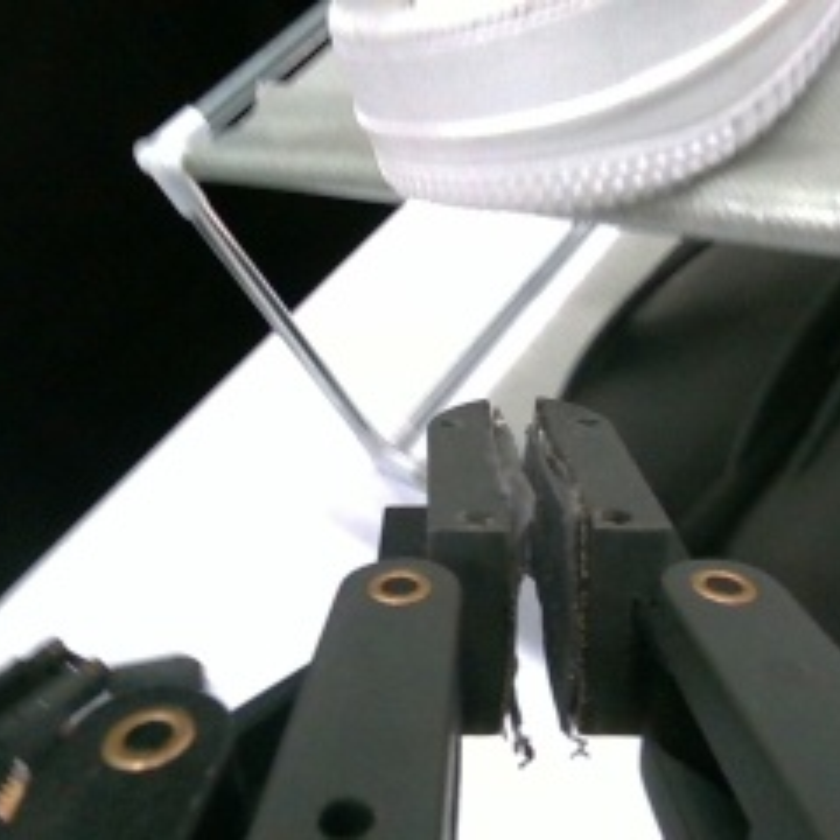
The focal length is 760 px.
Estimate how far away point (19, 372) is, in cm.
107.0
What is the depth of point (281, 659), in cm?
34.3
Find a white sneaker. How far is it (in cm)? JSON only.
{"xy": [547, 106], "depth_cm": 11.5}
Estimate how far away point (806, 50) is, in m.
0.12
